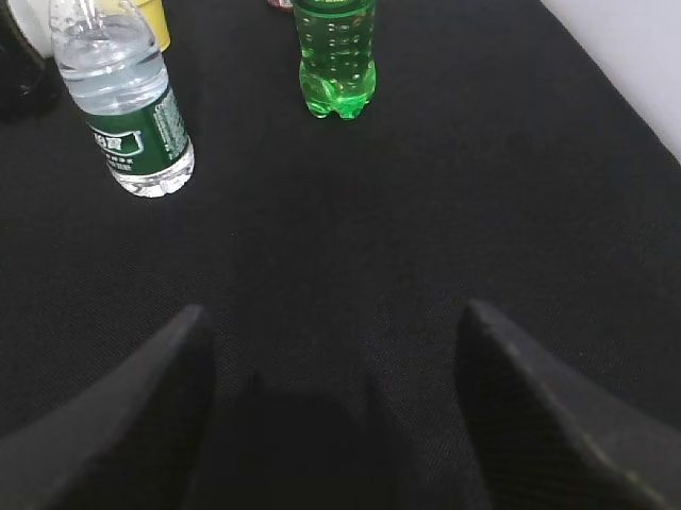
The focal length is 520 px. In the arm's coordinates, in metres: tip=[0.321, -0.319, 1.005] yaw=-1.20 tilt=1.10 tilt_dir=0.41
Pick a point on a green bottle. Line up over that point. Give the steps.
Green bottle: at (337, 58)
Spot straight below the gripper: (363, 490)
Offset right in the picture ~ -0.002 m
Offset up in the picture ~ 0.259 m
Picture right, in the arm's axes = (cos(yaw), sin(yaw)) = (cos(-1.20), sin(-1.20)) = (0.362, -0.932)
Picture up, in the arm's axes = (-sin(yaw), cos(yaw)) = (0.932, 0.362)
Move = offset right * picture right + offset up * picture up = -0.002 * (0.362, -0.932) + 0.259 * (0.932, 0.362) = (0.241, 0.096) m
Goal = tip + move = (0.321, -0.319) + (0.241, 0.096) = (0.562, -0.223) m
Distance to move = sqrt(0.241**2 + 0.096**2) = 0.259 m
Lined up to begin with (within 0.02 m)? 0.259 >= 0.02, so no
